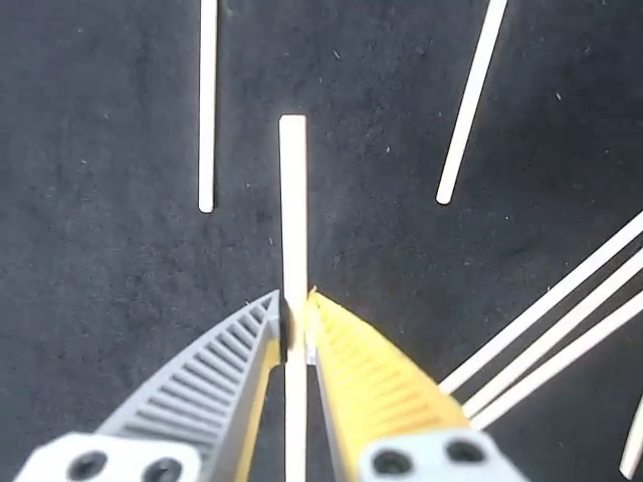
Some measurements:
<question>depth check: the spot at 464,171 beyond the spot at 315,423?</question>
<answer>no</answer>
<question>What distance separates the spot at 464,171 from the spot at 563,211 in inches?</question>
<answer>roughly 1.8 inches</answer>
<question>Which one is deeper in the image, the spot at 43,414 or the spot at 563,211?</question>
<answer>the spot at 43,414</answer>
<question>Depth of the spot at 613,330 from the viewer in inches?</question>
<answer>roughly 8.2 inches</answer>
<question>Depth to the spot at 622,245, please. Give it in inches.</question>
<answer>roughly 7.8 inches</answer>
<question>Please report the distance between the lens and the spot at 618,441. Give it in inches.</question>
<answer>roughly 8.8 inches</answer>
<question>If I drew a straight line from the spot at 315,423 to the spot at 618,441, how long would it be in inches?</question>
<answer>roughly 5.9 inches</answer>
